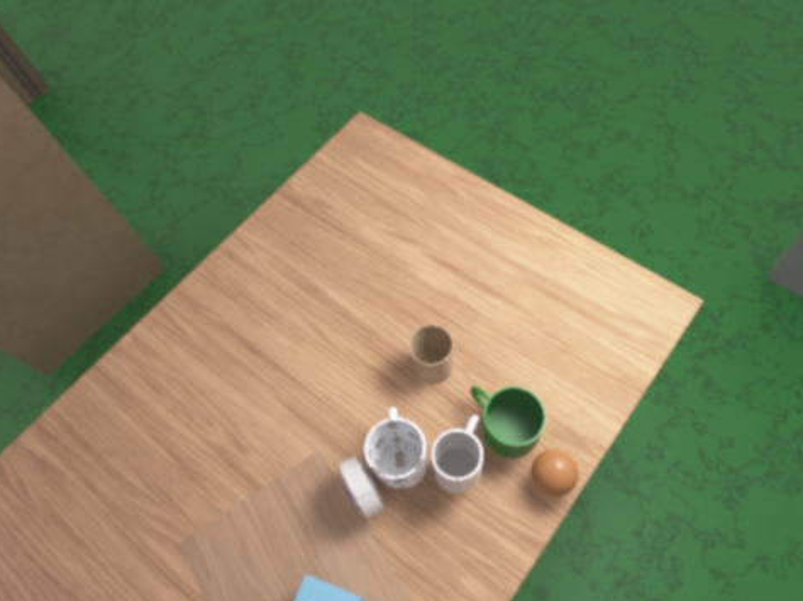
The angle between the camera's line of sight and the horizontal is 61 degrees.
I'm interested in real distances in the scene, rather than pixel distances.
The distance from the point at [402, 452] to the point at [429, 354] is 16.5cm.
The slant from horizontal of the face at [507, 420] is 0 degrees.
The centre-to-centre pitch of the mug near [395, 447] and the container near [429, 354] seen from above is 16.4cm.
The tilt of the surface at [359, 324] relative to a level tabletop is 0 degrees.
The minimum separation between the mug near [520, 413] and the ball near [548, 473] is 1.4cm.
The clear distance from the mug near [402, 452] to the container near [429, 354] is 7.1cm.
